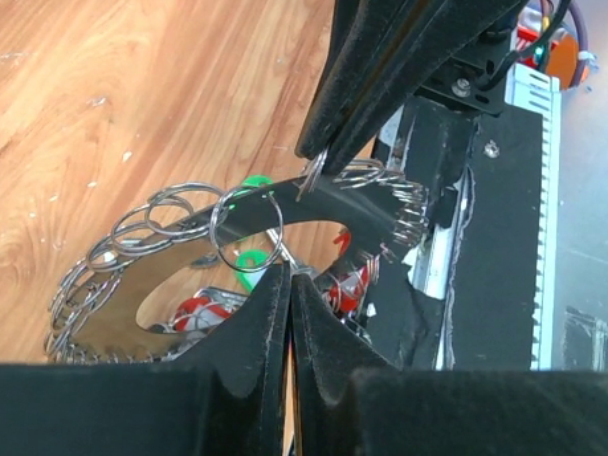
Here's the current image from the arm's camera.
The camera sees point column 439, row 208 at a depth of 33.0 cm.
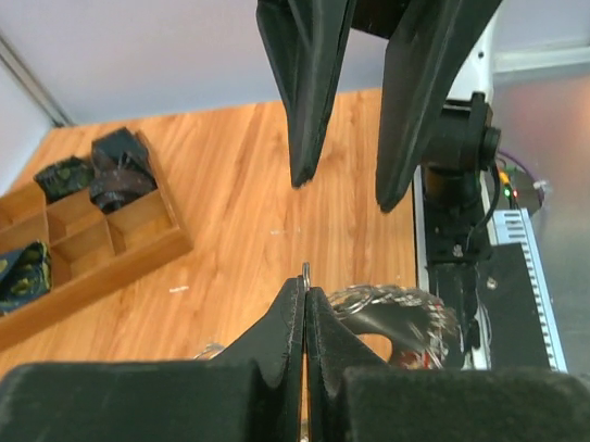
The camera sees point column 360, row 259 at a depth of 50.8 cm.
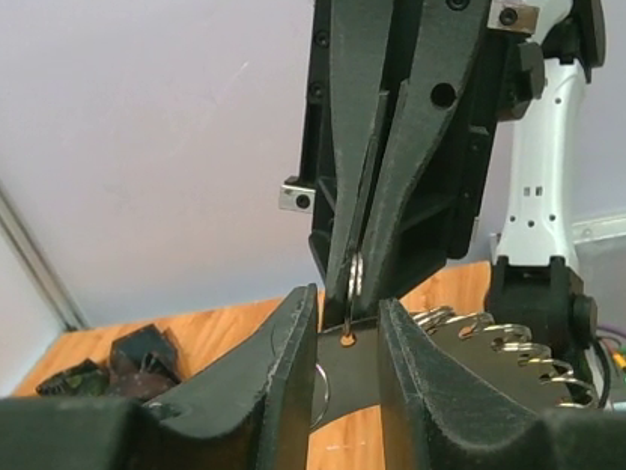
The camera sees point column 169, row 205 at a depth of 90.3 cm.
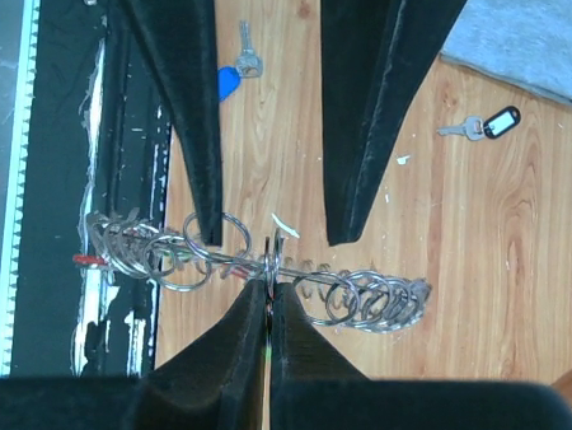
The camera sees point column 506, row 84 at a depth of 52.2 cm.
